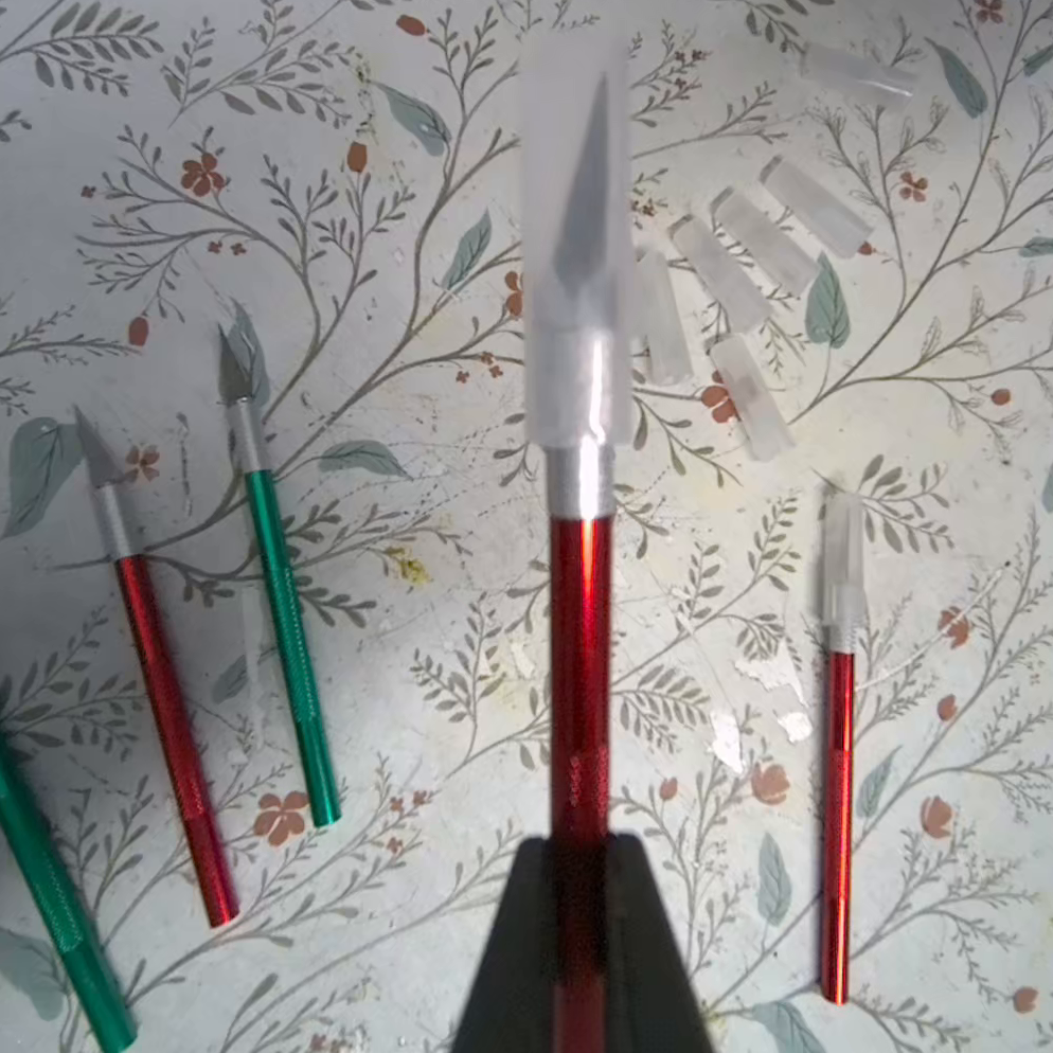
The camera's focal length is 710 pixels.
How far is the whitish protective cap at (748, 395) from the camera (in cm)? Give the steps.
Real size ~ 4.0 cm
Endpoints: (722, 338), (776, 455)
Apparent size = sqrt((776 - 722)**2 + (455 - 338)**2) = 129 px
Depth = focal length * real size / apparent size = 710 * 4.0 / 129 = 22.0 cm
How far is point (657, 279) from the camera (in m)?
0.233
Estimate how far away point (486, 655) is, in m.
0.213
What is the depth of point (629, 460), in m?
0.231
